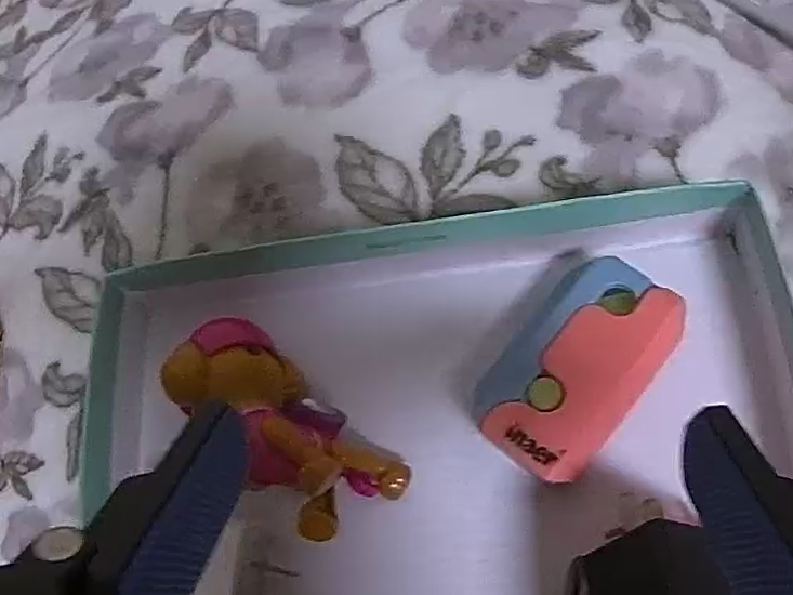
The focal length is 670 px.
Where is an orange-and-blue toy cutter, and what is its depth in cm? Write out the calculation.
Location: (594, 346)
Endpoints: (528, 323), (632, 406)
Span in the image = √((632 - 528)² + (406 - 323)²) = 133 px
Physical span ≈ 4.0 cm
Depth = focal length × physical span / span in the image = 670 × 4.0 / 133 = 20.2 cm
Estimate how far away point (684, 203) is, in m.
0.21
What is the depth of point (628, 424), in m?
0.20
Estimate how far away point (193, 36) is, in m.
0.32
